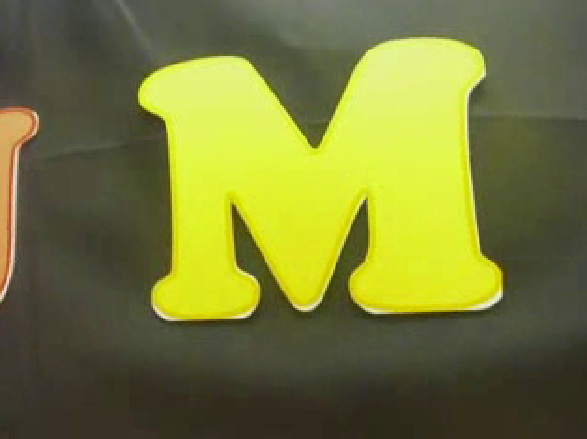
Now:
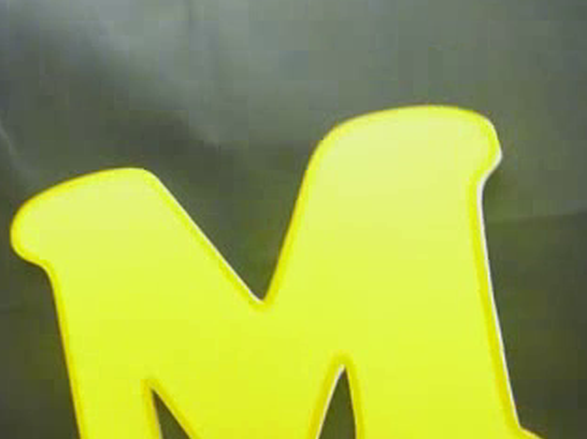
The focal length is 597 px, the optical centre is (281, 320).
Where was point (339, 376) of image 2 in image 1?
[361, 205]
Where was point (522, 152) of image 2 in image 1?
[501, 74]
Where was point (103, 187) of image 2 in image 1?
[213, 66]
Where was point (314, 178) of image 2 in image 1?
[359, 75]
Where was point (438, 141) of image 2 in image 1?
[444, 60]
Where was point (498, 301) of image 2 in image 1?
[472, 168]
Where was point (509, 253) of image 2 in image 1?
[484, 137]
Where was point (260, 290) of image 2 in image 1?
[315, 142]
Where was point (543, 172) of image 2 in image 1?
[514, 89]
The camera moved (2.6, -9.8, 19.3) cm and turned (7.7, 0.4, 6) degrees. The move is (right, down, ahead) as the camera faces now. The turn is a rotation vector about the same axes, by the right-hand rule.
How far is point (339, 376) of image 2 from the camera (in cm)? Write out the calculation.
Same point in image 1: (361, 205)
Lens distortion: too large to triangulate
Depth: about 39.1 cm
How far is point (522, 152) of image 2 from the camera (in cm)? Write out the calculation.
Same point in image 1: (501, 74)
Lens distortion: too large to triangulate
Depth: about 38.8 cm
